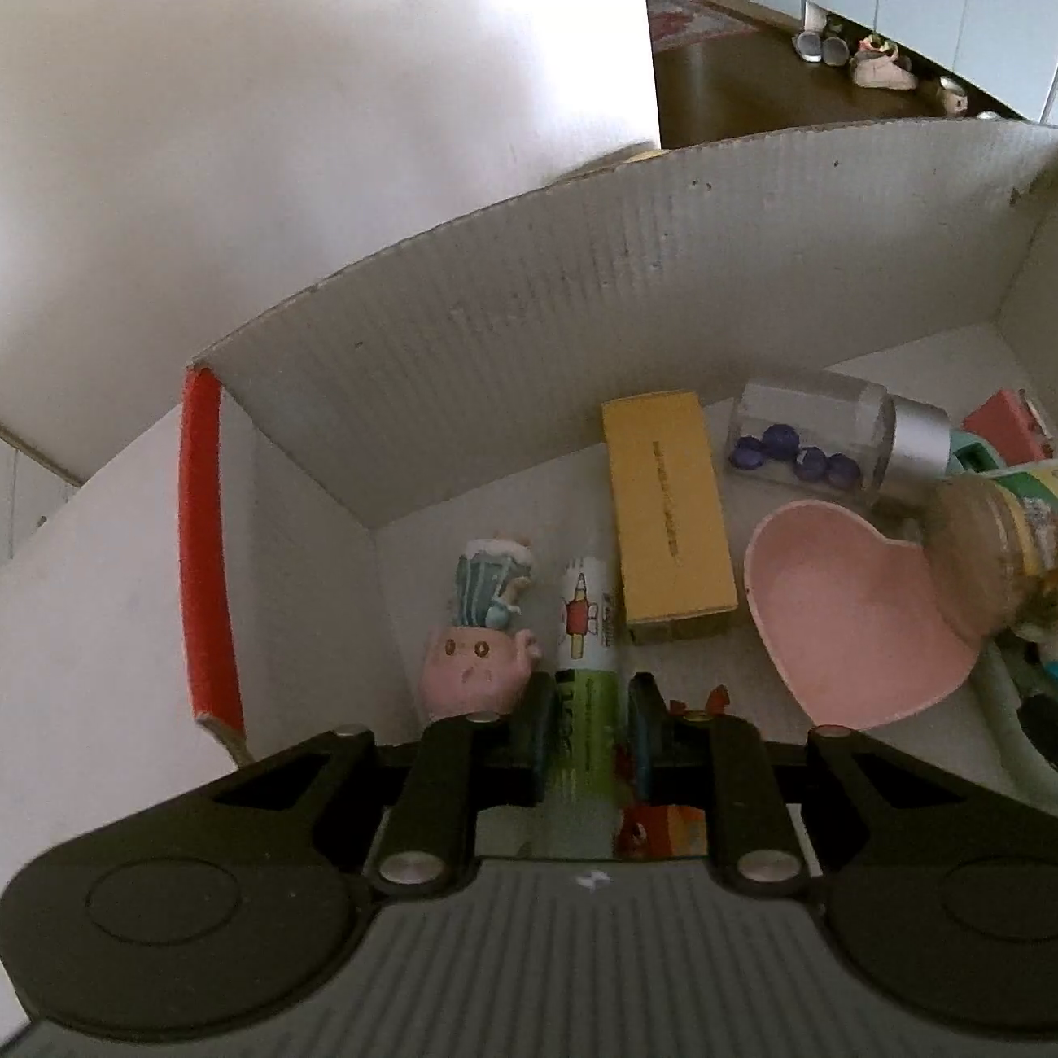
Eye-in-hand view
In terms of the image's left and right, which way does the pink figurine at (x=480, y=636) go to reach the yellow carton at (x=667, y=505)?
right

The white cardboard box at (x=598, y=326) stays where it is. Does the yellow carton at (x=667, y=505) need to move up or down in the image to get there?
up

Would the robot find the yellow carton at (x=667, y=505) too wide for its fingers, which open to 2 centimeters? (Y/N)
Y

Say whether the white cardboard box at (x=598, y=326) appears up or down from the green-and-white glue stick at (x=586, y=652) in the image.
up

